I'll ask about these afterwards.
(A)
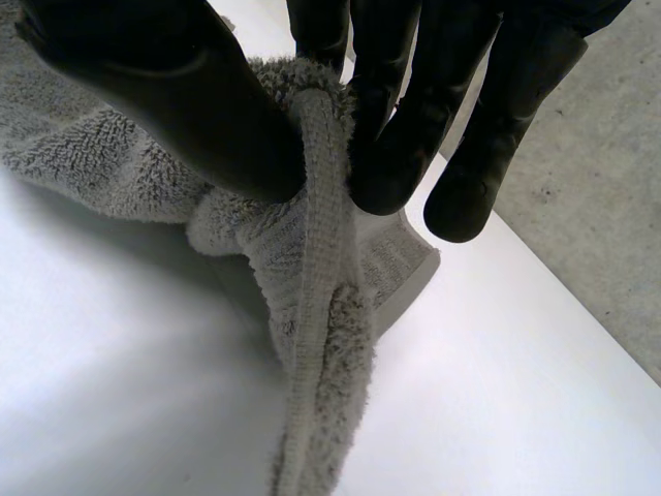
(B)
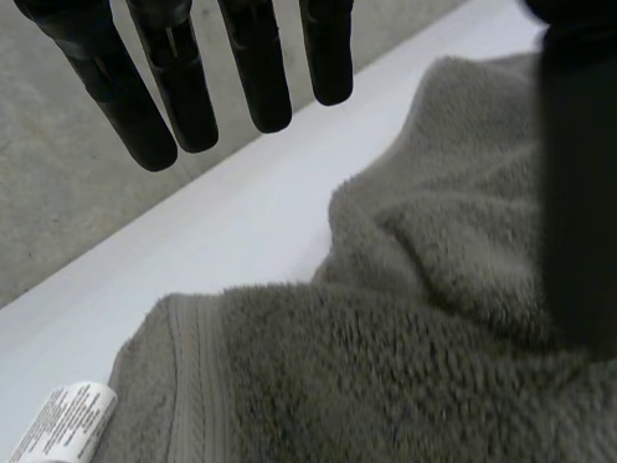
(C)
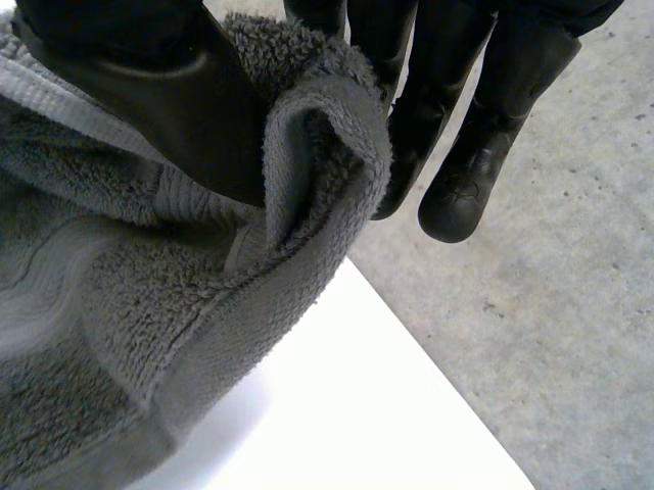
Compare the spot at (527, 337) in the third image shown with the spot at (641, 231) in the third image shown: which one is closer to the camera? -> The spot at (641, 231) in the third image shown
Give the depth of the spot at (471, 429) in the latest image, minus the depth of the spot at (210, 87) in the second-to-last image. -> -15.8 cm
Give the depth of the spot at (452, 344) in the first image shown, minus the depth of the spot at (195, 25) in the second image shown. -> -26.8 cm
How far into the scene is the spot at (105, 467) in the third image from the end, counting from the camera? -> 16.5 cm
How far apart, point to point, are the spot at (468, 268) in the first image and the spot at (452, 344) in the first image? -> 13.7 cm
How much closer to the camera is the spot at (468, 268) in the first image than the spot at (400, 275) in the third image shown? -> 8.8 cm
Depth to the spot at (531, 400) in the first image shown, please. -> 36.1 cm
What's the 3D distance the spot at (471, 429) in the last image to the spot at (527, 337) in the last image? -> 13.3 cm
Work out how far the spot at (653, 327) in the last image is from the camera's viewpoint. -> 43.6 cm
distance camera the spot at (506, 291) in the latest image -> 50.2 cm
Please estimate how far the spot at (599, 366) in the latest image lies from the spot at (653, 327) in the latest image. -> 7.2 cm
